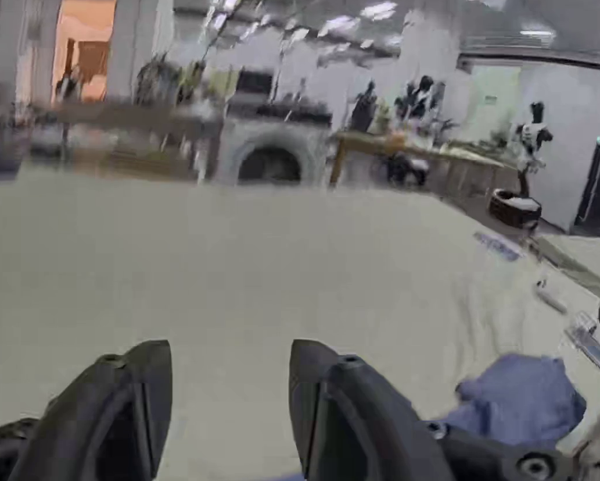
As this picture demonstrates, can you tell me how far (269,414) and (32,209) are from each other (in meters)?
0.712

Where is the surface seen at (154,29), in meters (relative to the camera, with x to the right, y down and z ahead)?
(-2.594, -3.953, 4.904)

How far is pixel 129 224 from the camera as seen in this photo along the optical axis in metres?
0.692

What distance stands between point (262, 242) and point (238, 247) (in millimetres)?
69

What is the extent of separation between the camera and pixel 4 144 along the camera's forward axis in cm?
286.9

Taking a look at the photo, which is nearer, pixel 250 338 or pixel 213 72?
pixel 250 338

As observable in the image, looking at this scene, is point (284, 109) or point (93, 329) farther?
point (284, 109)

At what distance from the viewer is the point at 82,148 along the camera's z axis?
174.6cm

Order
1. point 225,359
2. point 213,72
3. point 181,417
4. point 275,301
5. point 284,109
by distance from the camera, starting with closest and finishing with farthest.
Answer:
1. point 181,417
2. point 225,359
3. point 275,301
4. point 284,109
5. point 213,72

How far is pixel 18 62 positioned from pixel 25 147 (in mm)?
2348

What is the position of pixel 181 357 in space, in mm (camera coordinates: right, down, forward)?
(-150, 160, 407)

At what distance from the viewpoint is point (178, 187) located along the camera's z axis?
1007 millimetres

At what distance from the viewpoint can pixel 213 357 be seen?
0.424 m

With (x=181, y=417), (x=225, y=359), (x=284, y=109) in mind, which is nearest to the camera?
(x=181, y=417)

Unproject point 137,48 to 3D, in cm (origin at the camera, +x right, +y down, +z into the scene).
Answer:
(-291.0, -358.5, 492.1)

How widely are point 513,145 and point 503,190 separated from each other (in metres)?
0.617

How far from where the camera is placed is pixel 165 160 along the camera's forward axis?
178.8 centimetres

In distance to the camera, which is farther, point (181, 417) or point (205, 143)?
point (205, 143)

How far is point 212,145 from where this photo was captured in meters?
1.667

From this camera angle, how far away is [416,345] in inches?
21.39

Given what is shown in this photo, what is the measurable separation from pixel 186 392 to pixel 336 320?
28.8 centimetres

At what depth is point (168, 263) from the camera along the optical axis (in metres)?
0.596

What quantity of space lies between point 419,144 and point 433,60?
5.532m
